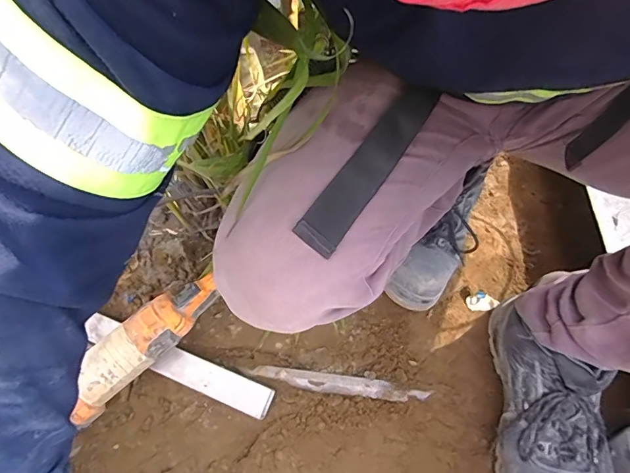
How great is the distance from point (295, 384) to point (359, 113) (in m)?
0.38

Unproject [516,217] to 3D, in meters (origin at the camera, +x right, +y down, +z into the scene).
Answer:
(0.335, -0.031, 0.703)

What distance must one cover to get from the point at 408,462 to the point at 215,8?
1.702ft

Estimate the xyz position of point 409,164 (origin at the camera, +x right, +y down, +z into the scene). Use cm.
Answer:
(7.6, -5.8, 33.9)

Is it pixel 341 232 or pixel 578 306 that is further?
pixel 578 306

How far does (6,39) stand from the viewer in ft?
0.52

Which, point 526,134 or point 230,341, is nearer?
point 526,134

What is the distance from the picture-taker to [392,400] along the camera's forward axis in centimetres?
54.6

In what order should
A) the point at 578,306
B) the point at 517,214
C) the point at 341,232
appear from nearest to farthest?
the point at 341,232 → the point at 578,306 → the point at 517,214

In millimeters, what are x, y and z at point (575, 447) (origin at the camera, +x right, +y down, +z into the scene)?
(267, 216, 432)

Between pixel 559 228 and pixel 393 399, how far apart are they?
395 mm

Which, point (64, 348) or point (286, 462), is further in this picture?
point (286, 462)

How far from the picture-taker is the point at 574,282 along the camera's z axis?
16.14 inches

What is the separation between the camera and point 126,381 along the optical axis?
530 mm

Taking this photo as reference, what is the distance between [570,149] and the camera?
333mm

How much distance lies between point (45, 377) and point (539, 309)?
0.43m

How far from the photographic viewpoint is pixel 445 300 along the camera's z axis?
24.51 inches

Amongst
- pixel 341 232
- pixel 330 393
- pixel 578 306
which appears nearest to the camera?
pixel 341 232

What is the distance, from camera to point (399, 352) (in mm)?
584

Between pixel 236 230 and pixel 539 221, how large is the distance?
1.923 ft

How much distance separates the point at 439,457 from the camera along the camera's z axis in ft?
1.67

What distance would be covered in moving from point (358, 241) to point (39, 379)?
207 mm

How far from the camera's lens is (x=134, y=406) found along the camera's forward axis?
568 millimetres
